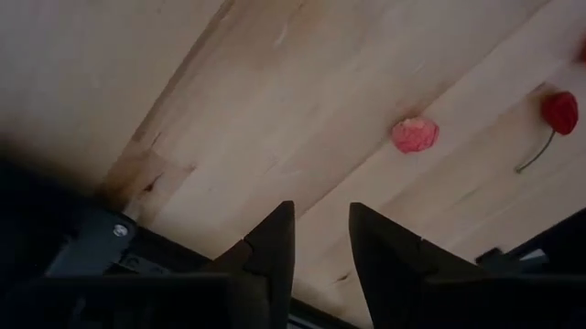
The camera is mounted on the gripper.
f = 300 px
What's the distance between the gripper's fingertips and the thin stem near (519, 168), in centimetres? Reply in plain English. Distance from the claw tips to the thin stem near (519, 168) is estimated at 21.5 centimeters.
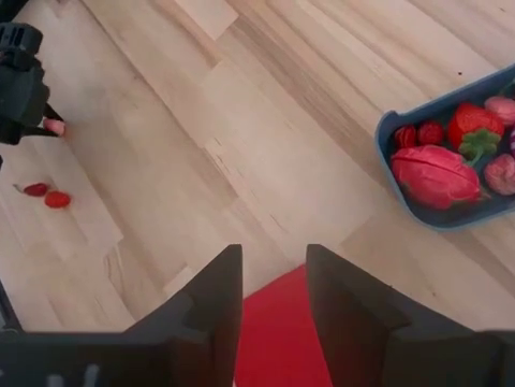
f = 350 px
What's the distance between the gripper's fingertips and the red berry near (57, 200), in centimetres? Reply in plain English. Distance from the claw tips to the red berry near (57, 200) is estimated at 41.6 centimeters.
